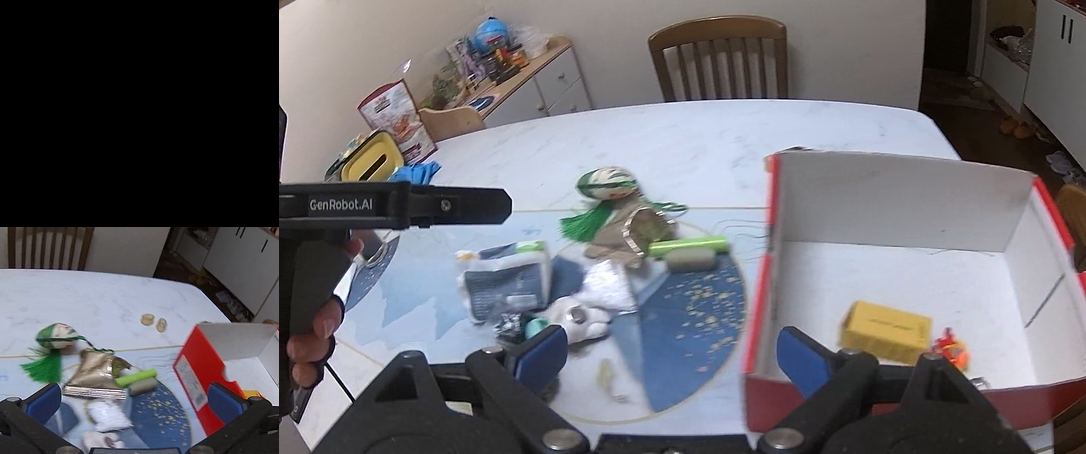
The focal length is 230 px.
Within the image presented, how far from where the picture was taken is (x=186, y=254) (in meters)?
3.010

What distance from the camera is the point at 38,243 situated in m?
1.041

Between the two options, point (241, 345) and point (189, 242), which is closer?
point (241, 345)

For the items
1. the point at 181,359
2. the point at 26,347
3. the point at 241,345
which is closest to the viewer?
the point at 26,347

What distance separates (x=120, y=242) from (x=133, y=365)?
3.548 feet

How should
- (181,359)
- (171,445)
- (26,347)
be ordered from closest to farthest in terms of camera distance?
(171,445), (26,347), (181,359)

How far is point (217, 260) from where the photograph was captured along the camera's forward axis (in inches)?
98.43

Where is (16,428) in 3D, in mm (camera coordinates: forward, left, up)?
(71, 45, -33)

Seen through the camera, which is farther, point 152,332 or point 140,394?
point 152,332

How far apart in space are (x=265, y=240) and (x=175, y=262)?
4.410 feet

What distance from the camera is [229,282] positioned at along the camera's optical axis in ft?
7.840

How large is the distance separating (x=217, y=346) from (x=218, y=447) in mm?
412

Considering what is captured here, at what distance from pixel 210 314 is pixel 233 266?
1991mm

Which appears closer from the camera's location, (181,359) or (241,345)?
(181,359)

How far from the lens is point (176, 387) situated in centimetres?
41.0

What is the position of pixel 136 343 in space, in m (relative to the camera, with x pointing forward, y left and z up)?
(0.466, 0.005, -0.006)

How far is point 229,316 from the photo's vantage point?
234.8 centimetres

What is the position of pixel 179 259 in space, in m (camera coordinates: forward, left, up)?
(3.039, -0.567, 1.140)

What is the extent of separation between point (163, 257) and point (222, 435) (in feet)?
10.216

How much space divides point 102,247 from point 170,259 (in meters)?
1.898

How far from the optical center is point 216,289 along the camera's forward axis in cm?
271.0

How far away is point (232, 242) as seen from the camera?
224.5 centimetres

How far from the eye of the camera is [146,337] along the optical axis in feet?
1.602
